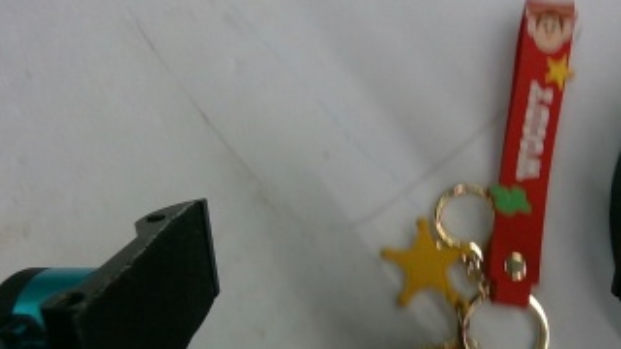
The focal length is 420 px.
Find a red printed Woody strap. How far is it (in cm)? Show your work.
Location: (548, 28)
Endpoints: (504, 301), (551, 0)
Apparent size = √((551 - 504)² + (301 - 0)²) = 305 px
Real size ≈ 10.5 cm
Depth = focal length × real size / apparent size = 420 × 10.5 / 305 = 14.5 cm
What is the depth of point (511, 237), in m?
0.140
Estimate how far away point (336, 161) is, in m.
0.154
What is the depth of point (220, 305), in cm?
14.7
